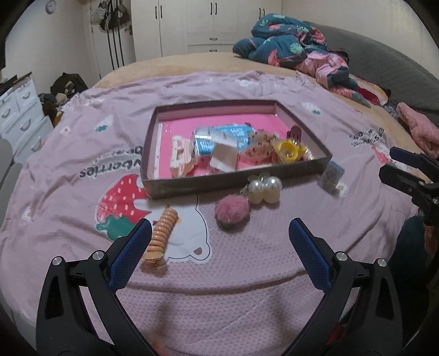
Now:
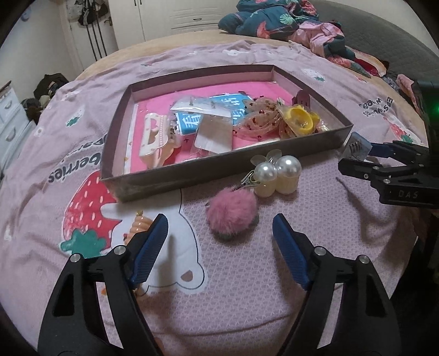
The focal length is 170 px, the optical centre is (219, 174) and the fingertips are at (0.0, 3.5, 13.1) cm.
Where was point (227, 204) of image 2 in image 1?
[229, 203]
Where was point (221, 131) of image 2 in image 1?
[229, 156]
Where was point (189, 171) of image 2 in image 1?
[205, 182]
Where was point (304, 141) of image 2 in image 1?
[291, 167]
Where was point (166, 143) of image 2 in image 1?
[189, 160]
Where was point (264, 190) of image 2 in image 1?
[255, 198]
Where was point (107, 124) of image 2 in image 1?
[138, 138]
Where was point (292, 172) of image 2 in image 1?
[275, 188]
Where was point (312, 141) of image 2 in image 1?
[297, 167]
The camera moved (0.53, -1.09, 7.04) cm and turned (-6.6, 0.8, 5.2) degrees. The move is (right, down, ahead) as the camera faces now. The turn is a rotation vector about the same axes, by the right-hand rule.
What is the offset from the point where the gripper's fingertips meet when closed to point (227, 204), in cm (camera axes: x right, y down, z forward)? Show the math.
Match in image 1: (229, 203)
Lens distortion: small
With the camera's turn undone = (229, 203) rotated by (6.6, -0.8, -5.2) degrees = (228, 182)
Disparity in y = 182 - 204 = -22 px
Pixels from centre = 182 - 174 = 8 px
Depth = (focal length * move down - pixels from centre * move ahead) / disparity = (170 * (-1.09) - 8 * 7.04) / (-22) = (-185.3 - 56.32) / (-22) = -241.62 / (-22) = 11.0 cm
Right of the camera = (x - centre x) * depth / focal length = (227 - 219) * 11.0 / 170 = 0.5 cm
Down from the camera = (y - centre y) * depth / focal length = (204 - 174) * 11.0 / 170 = 1.9 cm
From the fingertips = (right, down, depth) - fingertips = (0.5, 1.9, 11.0) - (0.0, 3.5, 13.1) = (0.5, -1.6, -2.1) cm
Between the fingers? no
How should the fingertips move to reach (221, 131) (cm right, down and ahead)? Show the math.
Match in image 1: (229, 156)
Lens distortion: small
With the camera's turn undone = (229, 156) rotated by (6.6, -0.8, -5.2) degrees = (224, 135)
Disparity in y = 135 - 131 = 4 px, too small to triangulate
Depth ~ 18.6 cm
Right of the camera = (x - centre x) * depth / focal length = (221 - 219) * 18.6 / 170 = 0.2 cm
Down from the camera = (y - centre y) * depth / focal length = (131 - 174) * 18.6 / 170 = -4.7 cm
From the fingertips = (right, down, depth) - fingertips = (0.2, -4.7, 18.6) - (0.0, 3.5, 13.1) = (0.2, -8.2, 5.5) cm
Between the fingers? no
